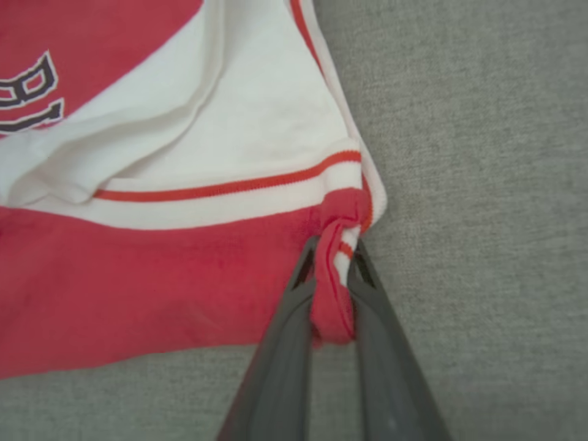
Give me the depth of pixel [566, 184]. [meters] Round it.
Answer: 0.09 meters
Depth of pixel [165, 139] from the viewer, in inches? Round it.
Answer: 5 inches
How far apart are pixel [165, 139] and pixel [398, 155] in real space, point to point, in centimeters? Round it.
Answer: 9 centimeters
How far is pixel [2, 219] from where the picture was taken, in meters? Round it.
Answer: 0.14 meters
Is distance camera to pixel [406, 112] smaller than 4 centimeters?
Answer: no
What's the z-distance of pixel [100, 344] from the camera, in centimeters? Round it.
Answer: 12 centimeters
